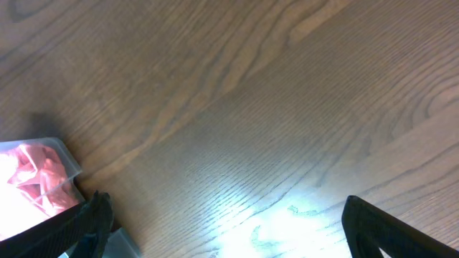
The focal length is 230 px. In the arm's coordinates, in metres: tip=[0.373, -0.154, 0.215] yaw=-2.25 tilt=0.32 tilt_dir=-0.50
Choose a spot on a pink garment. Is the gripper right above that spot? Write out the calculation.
Pink garment: pixel (32, 172)
Where the gripper would land: (237, 135)
Offset right in the image ≈ -0.246 m
Offset up in the image ≈ -0.041 m
Image right, in the arm's axes = (cos(yaw), sin(yaw)) = (cos(-2.25), sin(-2.25)) = (-0.628, -0.778)
Image up, in the arm's axes = (-sin(yaw), cos(yaw)) = (0.778, -0.628)
Move = offset right · image right + offset up · image up = -0.246 · (-0.628, -0.778) + (-0.041) · (0.778, -0.628) = (0.123, 0.217) m
Target = tip + move = (0.373, -0.154) + (0.123, 0.217) = (0.496, 0.063) m
Distance to move = √(0.123² + 0.217²) = 0.249 m
Lined up (within 0.02 m)? 0.249 ≥ 0.02, so no
